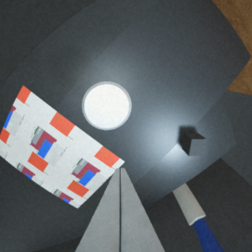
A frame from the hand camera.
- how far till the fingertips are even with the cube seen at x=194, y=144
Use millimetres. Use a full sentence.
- The remaining forward travel before the fingers are even with the cube seen at x=194, y=144 is 176 millimetres.
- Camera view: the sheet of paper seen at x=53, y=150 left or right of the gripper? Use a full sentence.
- The lateral correction needed for the sheet of paper seen at x=53, y=150 is to the left.
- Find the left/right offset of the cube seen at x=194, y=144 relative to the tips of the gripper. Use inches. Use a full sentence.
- In the left-right direction, the cube seen at x=194, y=144 is displaced from the claw by 6.4 inches to the right.
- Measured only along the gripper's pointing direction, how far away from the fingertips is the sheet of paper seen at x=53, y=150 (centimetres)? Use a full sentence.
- The sheet of paper seen at x=53, y=150 lies ahead of the gripper tips, along the gripper axis, by 19.7 centimetres.
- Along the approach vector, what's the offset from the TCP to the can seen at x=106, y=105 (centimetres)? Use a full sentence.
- Along the gripper's pointing direction, the can seen at x=106, y=105 lies ahead of the fingertips by 8.7 centimetres.
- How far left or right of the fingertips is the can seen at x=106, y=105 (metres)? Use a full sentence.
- The left-right offset of the can seen at x=106, y=105 with respect to the end effector is 0.017 metres to the left.
